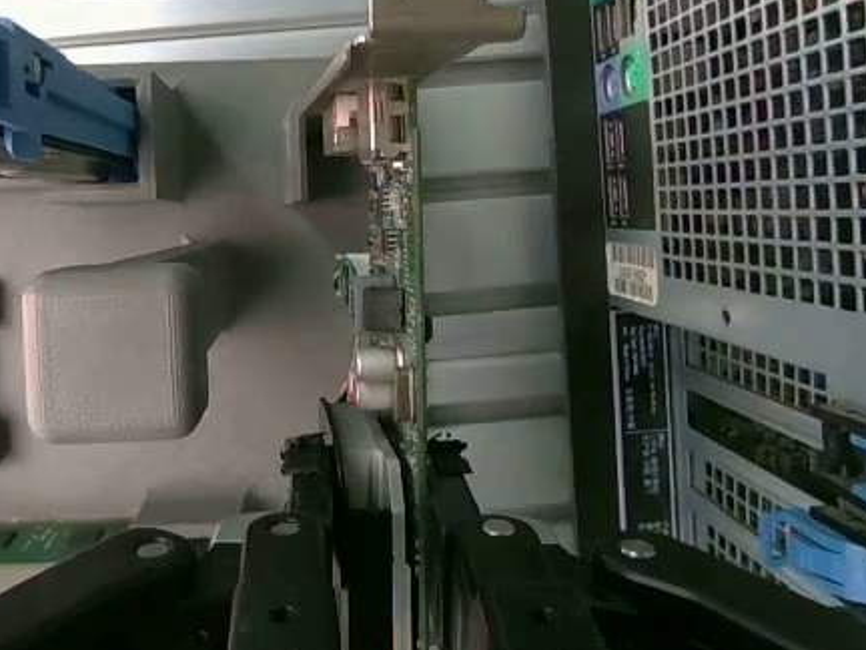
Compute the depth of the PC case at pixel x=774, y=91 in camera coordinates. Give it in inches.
6.3 in

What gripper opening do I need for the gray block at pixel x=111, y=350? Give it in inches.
1.2 in

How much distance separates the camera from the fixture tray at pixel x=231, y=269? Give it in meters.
0.270 m

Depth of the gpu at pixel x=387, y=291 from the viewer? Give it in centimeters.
14.7 cm

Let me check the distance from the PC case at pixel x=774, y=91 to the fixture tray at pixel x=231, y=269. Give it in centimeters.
17.1 cm

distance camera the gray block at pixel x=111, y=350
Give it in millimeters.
130 mm

